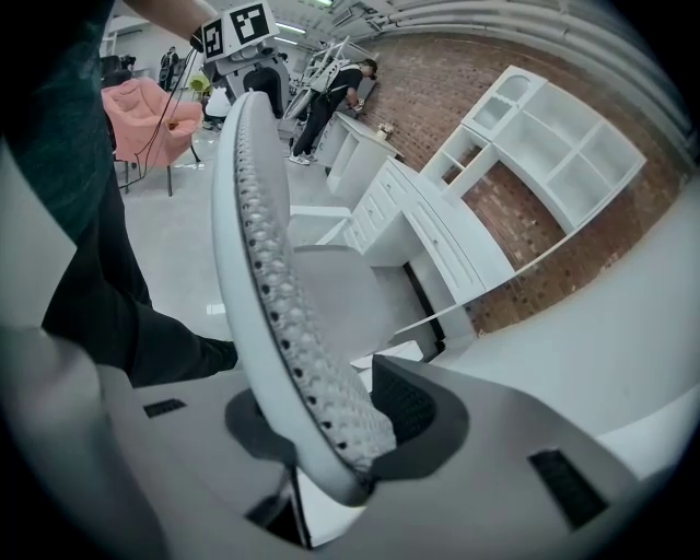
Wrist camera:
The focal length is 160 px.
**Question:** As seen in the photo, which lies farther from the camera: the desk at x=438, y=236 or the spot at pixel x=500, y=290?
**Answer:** The spot at pixel x=500, y=290

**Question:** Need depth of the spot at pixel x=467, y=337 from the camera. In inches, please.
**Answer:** 44.8 in

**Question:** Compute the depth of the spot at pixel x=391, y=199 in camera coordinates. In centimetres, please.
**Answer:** 96.5 cm

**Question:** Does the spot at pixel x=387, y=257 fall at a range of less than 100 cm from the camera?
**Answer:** No

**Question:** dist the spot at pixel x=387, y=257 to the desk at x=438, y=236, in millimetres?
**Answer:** 700 mm

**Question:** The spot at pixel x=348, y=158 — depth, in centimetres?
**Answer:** 152.5 cm

